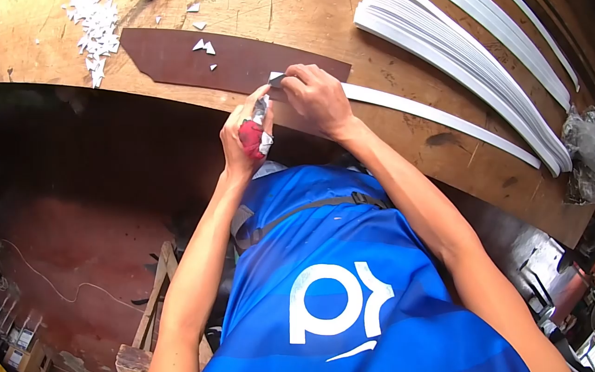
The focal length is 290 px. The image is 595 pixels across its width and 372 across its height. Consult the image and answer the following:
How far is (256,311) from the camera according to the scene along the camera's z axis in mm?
254

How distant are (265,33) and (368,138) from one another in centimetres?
25.0

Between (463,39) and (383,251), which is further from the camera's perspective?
(463,39)

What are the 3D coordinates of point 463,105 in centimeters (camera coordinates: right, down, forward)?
(36.8, -18.3, 53.9)

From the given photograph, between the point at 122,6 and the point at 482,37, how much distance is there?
725 millimetres

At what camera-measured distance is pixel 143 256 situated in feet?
4.79

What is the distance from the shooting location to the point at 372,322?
24.3 centimetres

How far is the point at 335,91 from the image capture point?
417mm

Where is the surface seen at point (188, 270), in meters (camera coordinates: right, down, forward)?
(-0.148, 0.113, 0.356)

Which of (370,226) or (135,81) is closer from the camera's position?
(370,226)

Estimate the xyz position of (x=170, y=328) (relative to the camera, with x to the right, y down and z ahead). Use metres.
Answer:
(-0.159, 0.179, 0.304)

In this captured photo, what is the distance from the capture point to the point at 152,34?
16.07 inches

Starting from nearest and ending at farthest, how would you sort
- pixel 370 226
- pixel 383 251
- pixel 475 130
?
pixel 383 251 < pixel 370 226 < pixel 475 130

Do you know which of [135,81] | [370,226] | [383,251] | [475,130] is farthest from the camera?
[475,130]

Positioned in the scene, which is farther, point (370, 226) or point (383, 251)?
point (370, 226)

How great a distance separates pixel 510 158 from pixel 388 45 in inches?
18.29

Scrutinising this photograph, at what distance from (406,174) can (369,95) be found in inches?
8.07

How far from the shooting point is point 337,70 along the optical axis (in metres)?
0.48

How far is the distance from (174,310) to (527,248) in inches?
116.49

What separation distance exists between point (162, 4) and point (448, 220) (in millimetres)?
555

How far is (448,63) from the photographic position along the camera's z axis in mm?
474

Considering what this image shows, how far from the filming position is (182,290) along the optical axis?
0.34 m

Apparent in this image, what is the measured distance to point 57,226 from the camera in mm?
1267
